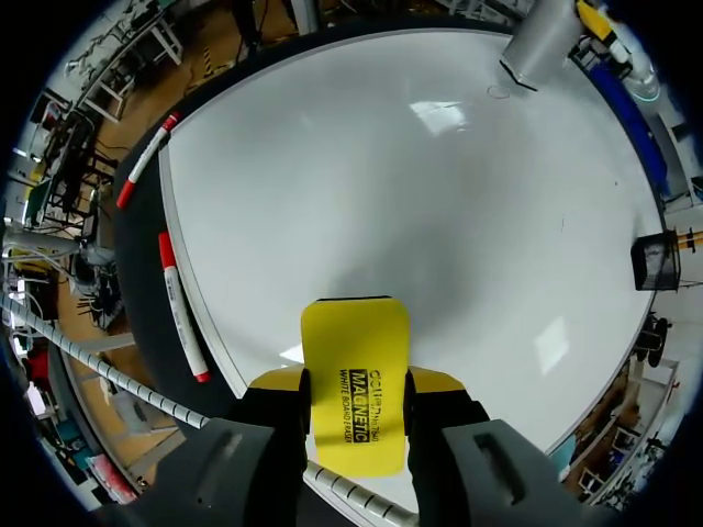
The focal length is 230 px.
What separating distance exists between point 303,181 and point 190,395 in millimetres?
232

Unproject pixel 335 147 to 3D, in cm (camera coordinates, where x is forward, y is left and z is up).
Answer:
(16.9, 1.8, 9.8)

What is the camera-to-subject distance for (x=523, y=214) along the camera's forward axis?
16.3 cm

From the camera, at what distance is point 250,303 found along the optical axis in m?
0.16

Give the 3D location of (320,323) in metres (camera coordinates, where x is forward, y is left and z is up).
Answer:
(0.093, 0.015, -0.022)

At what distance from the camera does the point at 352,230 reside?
0.540 ft

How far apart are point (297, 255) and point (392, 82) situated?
0.630 ft

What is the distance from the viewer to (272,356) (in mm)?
159

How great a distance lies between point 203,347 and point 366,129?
23.7 centimetres

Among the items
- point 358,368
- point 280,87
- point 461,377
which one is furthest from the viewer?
point 280,87

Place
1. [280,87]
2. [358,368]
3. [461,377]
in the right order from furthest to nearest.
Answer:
[280,87] > [461,377] > [358,368]

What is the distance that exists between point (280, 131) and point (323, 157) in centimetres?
5.3

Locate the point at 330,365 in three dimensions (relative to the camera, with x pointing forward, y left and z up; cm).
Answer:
(9.1, 1.1, -4.1)

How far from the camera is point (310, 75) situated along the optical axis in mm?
176

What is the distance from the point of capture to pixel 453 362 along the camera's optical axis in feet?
0.51

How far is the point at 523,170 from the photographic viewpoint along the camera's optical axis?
16.6 cm

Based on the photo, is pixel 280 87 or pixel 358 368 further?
pixel 280 87

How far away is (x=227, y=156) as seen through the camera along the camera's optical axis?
0.17 m

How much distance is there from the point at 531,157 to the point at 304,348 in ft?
0.85

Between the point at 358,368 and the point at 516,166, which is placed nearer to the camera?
the point at 358,368

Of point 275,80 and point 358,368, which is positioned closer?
point 358,368

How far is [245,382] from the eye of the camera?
158 mm

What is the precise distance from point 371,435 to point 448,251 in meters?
0.13
